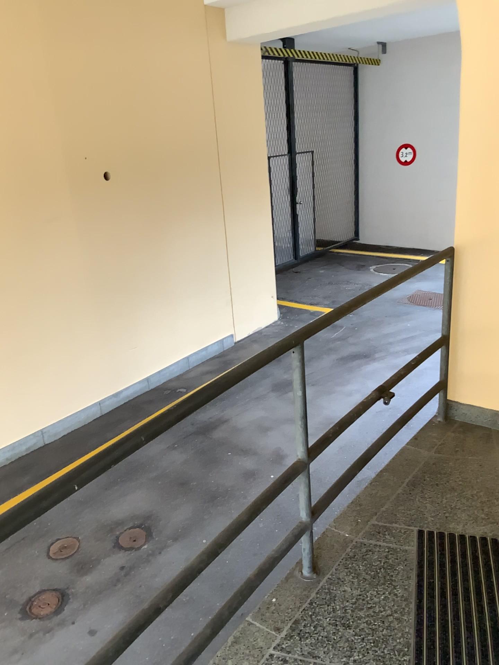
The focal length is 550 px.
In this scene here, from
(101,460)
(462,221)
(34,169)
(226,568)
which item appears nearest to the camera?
(101,460)

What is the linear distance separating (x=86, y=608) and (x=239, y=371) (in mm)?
2203

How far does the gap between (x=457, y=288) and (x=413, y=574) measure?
140 centimetres

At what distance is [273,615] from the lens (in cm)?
184

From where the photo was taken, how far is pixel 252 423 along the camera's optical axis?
4.99 m

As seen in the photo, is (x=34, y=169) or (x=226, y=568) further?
(x=34, y=169)

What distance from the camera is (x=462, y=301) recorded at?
274 centimetres

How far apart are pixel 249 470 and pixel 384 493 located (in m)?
1.90

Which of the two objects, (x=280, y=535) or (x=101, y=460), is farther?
(x=280, y=535)

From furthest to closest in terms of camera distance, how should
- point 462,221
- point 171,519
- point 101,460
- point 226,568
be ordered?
point 171,519, point 226,568, point 462,221, point 101,460

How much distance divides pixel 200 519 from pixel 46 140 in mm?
3190

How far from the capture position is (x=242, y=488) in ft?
13.1

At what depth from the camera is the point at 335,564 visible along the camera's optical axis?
2.04m

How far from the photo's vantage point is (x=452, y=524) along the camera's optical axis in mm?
2199

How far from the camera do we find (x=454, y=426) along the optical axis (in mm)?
2941

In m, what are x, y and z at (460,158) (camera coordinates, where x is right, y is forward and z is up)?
(0.98, 2.57, 0.77)

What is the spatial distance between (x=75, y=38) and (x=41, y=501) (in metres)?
4.45

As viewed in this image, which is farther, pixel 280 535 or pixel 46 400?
pixel 46 400

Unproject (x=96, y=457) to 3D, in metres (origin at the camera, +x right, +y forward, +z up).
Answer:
(-0.31, 1.11, -0.27)

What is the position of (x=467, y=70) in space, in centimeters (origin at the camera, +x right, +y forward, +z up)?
(97, 245, 113)

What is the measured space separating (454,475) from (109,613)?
6.51 feet

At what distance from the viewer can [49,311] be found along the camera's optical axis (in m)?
4.73

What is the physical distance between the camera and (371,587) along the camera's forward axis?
6.32 feet
